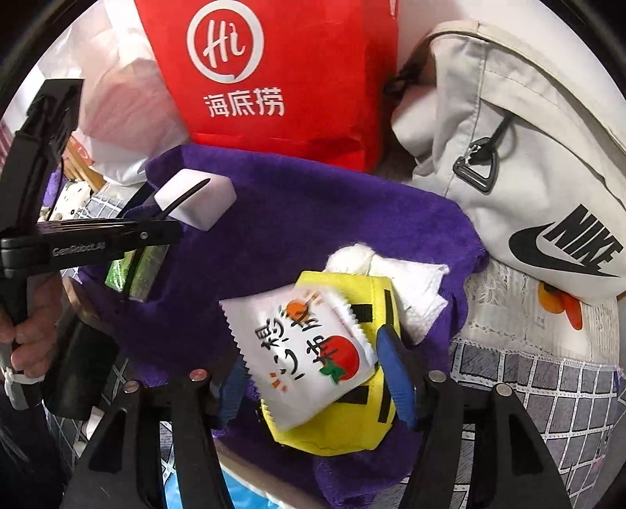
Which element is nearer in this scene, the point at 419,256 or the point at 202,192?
the point at 419,256

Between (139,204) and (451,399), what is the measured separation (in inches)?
12.55

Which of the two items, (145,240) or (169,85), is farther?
(169,85)

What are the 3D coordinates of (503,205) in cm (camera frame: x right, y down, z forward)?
(13.2, -4.3, 13.0)

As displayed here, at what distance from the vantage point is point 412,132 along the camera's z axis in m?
0.160

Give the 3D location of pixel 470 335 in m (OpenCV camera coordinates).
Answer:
(0.112, 0.051, 0.147)

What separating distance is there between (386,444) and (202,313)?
156mm

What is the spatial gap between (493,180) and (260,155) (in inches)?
7.94

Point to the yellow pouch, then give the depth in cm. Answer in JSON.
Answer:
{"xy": [352, 415], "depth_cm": 10.1}

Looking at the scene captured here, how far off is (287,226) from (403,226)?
9.5 cm

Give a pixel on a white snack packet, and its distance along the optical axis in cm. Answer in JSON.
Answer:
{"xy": [305, 349], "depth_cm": 10.8}

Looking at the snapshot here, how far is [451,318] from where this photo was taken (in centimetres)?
12.4

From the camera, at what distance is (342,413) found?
4.04 inches

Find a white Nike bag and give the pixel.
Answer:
(528, 156)

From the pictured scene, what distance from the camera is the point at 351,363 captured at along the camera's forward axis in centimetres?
10.9

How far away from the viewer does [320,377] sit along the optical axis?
0.340ft

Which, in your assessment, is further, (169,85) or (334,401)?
(169,85)

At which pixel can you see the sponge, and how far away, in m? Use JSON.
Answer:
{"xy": [199, 204], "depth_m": 0.188}

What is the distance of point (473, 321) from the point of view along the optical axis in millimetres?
153

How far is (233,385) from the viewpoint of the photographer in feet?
0.256

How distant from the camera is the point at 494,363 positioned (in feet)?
0.430
